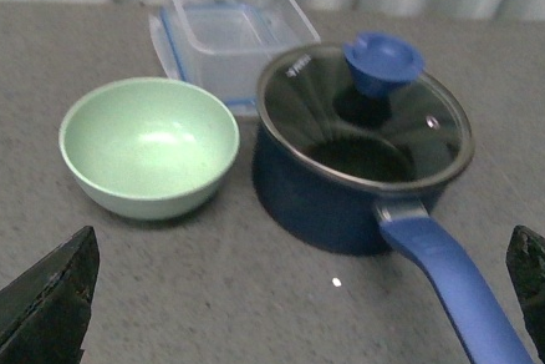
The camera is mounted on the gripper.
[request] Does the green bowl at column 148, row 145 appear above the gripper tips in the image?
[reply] yes
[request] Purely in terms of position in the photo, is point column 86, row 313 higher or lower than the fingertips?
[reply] lower
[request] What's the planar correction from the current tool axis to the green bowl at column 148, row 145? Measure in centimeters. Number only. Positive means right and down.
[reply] (-10.0, 16.0)
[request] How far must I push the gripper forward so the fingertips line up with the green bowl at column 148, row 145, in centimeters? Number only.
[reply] 28.9
